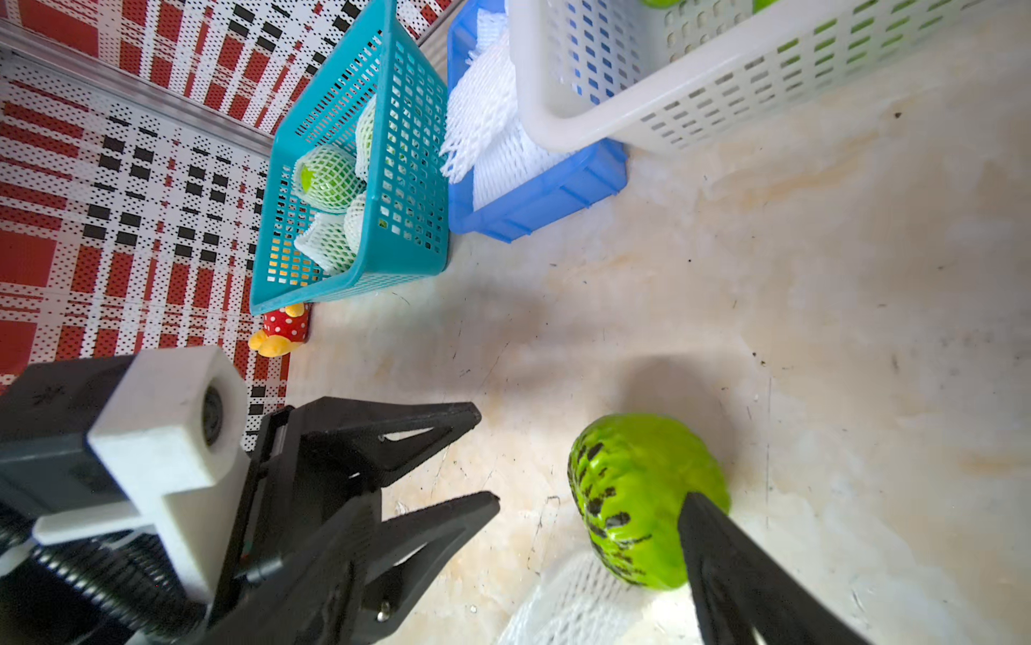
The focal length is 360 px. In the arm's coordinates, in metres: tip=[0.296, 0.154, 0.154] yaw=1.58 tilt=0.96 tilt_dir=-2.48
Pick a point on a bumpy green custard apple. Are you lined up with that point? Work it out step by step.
Bumpy green custard apple: pixel (639, 460)
Spot straight below the gripper: (644, 483)
Gap right in the image ≈ -0.003 m
Gap up in the image ≈ 0.009 m
Image right, in the arm's axes = (cos(yaw), sin(yaw)) = (cos(1.58), sin(1.58)) = (-0.009, 1.000)
Image up, in the arm's axes = (-sin(yaw), cos(yaw)) = (-1.000, -0.009)
Move = gap right * image right + gap up * image up = -0.003 * (-0.009, 1.000) + 0.009 * (-1.000, -0.009) = (-0.009, -0.003) m
Target = tip + move = (0.296, 0.154) + (-0.009, -0.003) = (0.287, 0.151) m
Distance to move = sqrt((-0.009)^2 + (-0.003)^2) = 0.009 m
Lined up (within 0.02 m)? 0.009 < 0.02, so yes
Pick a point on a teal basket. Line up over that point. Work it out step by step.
Teal basket: pixel (409, 159)
Spot straight below the gripper: (644, 483)
Gap right in the image ≈ -0.202 m
Gap up in the image ≈ 0.239 m
Image right, in the arm's axes = (cos(yaw), sin(yaw)) = (cos(1.58), sin(1.58)) = (-0.009, 1.000)
Image up, in the arm's axes = (-sin(yaw), cos(yaw)) = (-1.000, -0.009)
Move = gap right * image right + gap up * image up = -0.202 * (-0.009, 1.000) + 0.239 * (-1.000, -0.009) = (-0.237, -0.204) m
Target = tip + move = (0.296, 0.154) + (-0.237, -0.204) = (0.059, -0.050) m
Distance to move = sqrt((-0.237)^2 + (-0.204)^2) = 0.313 m
Lined up to begin with (within 0.02 m)? 0.313 >= 0.02, so no
